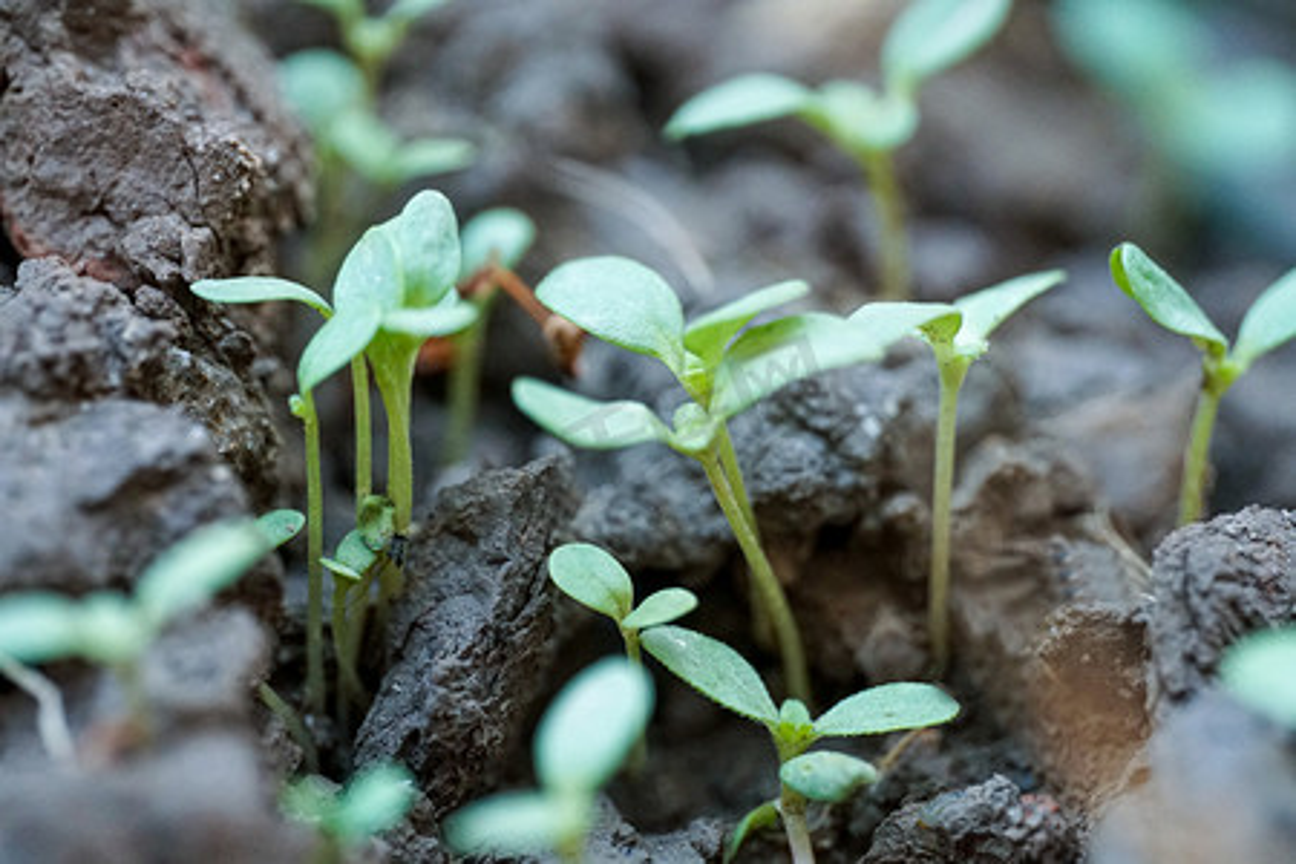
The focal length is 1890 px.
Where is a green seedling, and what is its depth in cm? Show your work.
Pixel: (709, 384)
Edge pixels: (606, 257), (807, 695)
Span in the image = √((807 − 606)² + (695 − 257)²) = 482 px
True span ≈ 4.3 cm
Distance = focal length × true span ÷ span in the image = 1890 × 4.3 ÷ 482 = 16.9 cm
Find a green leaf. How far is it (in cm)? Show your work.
Pixel: (787, 358)
Edge pixels: (715, 384), (859, 329)
Span in the image = √((859 − 715)² + (384 − 329)²) = 154 px
True span ≈ 1.3 cm
Distance = focal length × true span ÷ span in the image = 1890 × 1.3 ÷ 154 = 16.0 cm
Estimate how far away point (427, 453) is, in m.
0.23
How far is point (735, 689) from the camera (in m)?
0.17
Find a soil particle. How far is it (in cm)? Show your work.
Pixel: (470, 635)
Edge pixels: (433, 807), (516, 470)
Span in the image = √((516 − 433)² + (807 − 470)²) = 347 px
True span ≈ 3.3 cm
Distance = focal length × true span ÷ span in the image = 1890 × 3.3 ÷ 347 = 18.0 cm
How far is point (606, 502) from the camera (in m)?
0.20
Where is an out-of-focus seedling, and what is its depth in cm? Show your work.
Pixel: (951, 364)
Edge pixels: (934, 669), (963, 298)
Span in the image = √((963 − 934)² + (669 − 298)²) = 372 px
True span ≈ 3.5 cm
Distance = focal length × true span ÷ span in the image = 1890 × 3.5 ÷ 372 = 17.8 cm
